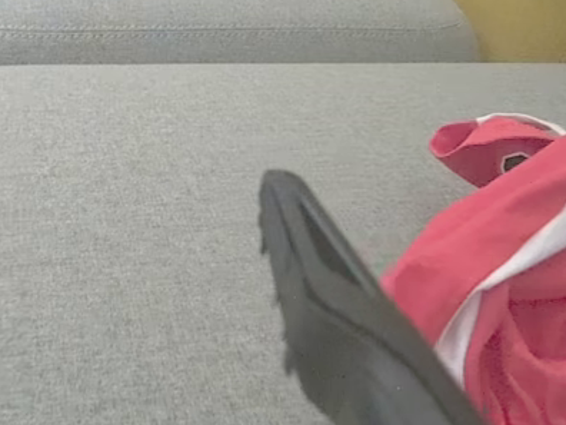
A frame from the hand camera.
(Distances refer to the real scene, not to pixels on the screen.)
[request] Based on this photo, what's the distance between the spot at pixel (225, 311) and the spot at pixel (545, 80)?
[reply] ~35.0 cm
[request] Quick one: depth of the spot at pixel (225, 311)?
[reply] ~28.3 cm
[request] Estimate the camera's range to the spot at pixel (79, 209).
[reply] ~31.4 cm
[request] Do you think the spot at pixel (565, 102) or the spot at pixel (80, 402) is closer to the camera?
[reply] The spot at pixel (80, 402)
